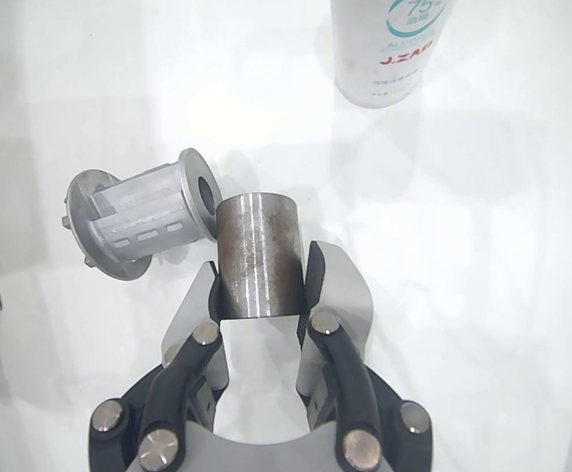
In the real scene, pixel (x=379, y=396) and the metal fitting located at (x=139, y=219) are separated by 4.6 in, point to point.
In the real scene, the metal tube located at (x=258, y=248) and pixel (x=173, y=303) are separated by 3.8 in, point to point.
In the real scene, pixel (x=523, y=6) and pixel (x=494, y=439) are separated by 8.5 in, point to point.
In the real scene, pixel (x=97, y=335) and pixel (x=493, y=230) are separated by 9.9 in, point to point.
The metal tube located at (x=258, y=248) appears at a camera distance of 4.2 in.
The metal fitting located at (x=139, y=219) appears at a camera distance of 4.8 in.
Of the two, pixel (x=523, y=6) and pixel (x=379, y=396), the farther is pixel (x=523, y=6).
